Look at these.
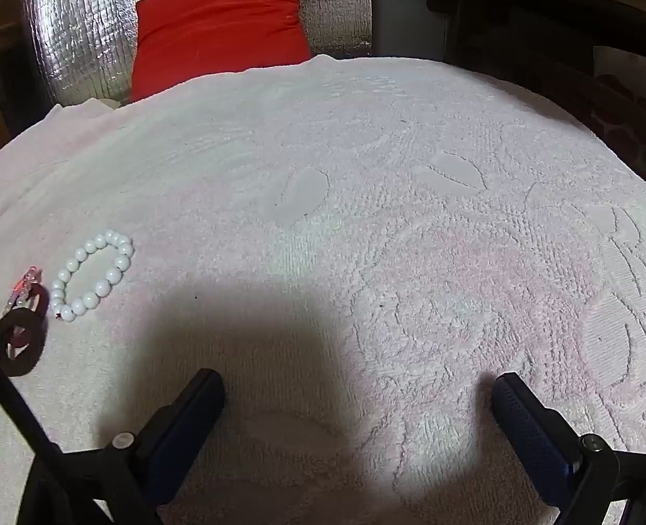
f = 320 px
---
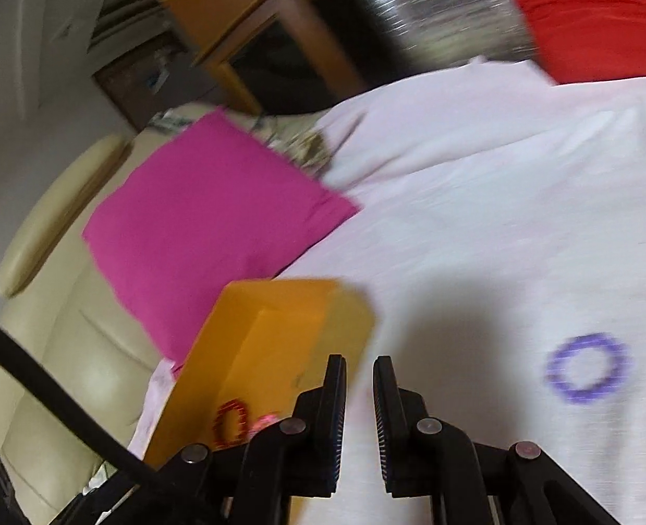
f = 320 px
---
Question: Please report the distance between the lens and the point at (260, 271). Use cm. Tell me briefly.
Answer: Somewhere near 45 centimetres.

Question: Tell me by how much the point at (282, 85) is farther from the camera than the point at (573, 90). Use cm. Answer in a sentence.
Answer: I'd say 52 centimetres.

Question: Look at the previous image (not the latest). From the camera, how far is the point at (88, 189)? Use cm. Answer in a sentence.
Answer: It's 24 centimetres away.

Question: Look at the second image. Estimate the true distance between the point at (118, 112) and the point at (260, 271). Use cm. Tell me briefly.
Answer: Straight line: 439 centimetres.

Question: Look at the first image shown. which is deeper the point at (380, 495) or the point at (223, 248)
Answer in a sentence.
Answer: The point at (223, 248) is deeper.

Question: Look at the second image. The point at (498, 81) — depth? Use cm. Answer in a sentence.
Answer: That's 40 centimetres.

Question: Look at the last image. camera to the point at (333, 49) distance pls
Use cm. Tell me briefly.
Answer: Somewhere near 70 centimetres.

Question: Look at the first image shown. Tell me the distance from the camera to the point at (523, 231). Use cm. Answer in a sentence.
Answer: The depth is 15 centimetres.

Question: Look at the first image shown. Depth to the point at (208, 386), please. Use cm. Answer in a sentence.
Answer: It's 10 centimetres away.

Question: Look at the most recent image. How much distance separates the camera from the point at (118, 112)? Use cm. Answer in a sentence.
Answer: The camera is 330 centimetres from the point at (118, 112).

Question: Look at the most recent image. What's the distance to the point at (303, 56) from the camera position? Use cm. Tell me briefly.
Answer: Close to 74 centimetres.

